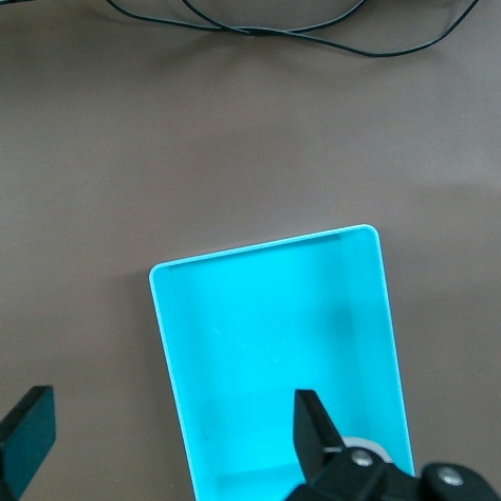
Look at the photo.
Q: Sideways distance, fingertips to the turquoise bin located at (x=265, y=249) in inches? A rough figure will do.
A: right: 4 in
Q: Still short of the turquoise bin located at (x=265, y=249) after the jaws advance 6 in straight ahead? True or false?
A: true
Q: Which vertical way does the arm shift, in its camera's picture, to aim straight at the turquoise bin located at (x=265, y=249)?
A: up
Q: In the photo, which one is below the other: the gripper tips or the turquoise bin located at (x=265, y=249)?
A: the gripper tips
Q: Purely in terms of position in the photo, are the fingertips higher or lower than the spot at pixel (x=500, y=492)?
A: higher
